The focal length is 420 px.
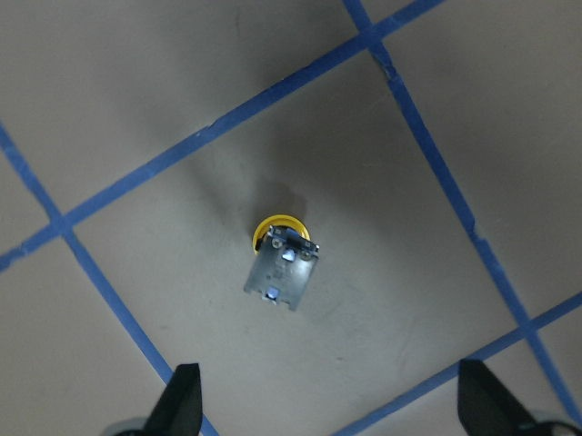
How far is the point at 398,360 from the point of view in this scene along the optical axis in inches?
12.33

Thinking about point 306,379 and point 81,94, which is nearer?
point 81,94

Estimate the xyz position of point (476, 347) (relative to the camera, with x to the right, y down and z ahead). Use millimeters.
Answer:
(136, 95, 314)

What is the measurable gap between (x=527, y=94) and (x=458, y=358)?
0.638ft

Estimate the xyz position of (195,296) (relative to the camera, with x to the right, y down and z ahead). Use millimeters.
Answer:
(-69, 55, 300)

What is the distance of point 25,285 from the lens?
0.294m

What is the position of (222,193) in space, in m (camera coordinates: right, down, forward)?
(-0.049, -0.018, 0.289)

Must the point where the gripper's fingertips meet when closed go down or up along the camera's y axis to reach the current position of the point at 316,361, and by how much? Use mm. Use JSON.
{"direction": "down", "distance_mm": 47}

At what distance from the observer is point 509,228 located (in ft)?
0.984

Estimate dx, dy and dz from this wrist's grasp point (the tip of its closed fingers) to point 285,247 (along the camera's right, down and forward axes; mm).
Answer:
(-16, -43, 62)

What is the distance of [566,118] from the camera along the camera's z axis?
0.947 ft

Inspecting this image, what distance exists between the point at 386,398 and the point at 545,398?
0.405 feet

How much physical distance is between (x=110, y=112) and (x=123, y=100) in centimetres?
1.2

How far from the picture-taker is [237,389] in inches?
12.29

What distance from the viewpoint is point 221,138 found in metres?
0.283

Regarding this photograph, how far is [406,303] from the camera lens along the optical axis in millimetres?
306

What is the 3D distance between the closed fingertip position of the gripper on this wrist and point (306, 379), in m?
0.165

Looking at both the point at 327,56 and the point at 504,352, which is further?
the point at 504,352

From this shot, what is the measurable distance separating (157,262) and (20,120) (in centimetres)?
12.9

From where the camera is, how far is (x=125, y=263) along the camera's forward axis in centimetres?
29.4

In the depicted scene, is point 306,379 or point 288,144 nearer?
point 288,144

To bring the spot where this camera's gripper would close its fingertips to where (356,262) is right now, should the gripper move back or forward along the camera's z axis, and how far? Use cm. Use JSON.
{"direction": "forward", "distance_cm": 14.0}

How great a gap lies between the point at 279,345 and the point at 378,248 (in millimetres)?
101

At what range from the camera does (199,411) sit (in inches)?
5.68

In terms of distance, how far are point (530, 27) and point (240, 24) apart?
191mm
